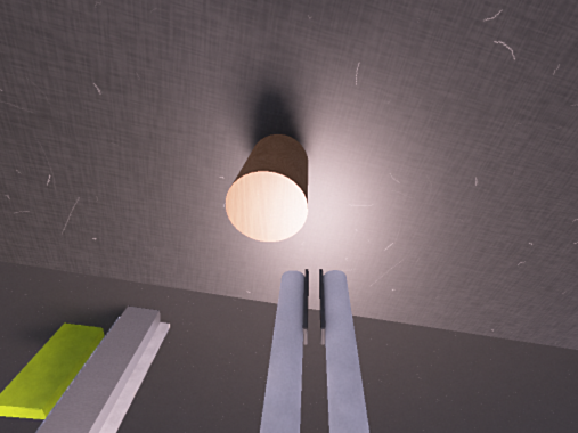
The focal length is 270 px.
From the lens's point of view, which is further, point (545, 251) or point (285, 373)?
point (545, 251)

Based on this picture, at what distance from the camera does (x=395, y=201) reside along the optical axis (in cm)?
27.2

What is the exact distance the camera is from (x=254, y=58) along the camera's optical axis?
0.700 ft

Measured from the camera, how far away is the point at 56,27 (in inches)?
8.51

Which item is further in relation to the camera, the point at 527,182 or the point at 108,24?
the point at 527,182

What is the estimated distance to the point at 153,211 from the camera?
0.300 meters

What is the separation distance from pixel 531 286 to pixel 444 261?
134 millimetres

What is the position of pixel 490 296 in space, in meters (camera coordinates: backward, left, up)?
(-0.337, -0.270, -0.106)

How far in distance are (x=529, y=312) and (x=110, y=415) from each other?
1.710 metres

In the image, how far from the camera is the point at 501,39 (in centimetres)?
18.8

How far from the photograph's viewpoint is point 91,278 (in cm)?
161.3

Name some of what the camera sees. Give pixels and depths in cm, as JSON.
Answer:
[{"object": "cylinder", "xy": [270, 190], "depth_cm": 17.8}]

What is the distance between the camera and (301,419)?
2.402 metres

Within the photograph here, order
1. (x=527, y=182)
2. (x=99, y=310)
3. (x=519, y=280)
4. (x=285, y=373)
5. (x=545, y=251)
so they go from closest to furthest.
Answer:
(x=285, y=373)
(x=527, y=182)
(x=545, y=251)
(x=519, y=280)
(x=99, y=310)

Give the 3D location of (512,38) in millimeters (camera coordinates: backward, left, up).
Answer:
(-186, -177, 141)

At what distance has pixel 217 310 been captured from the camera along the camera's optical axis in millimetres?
1701

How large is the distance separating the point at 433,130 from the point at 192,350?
2094 mm

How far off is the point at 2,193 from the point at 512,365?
8.895 feet
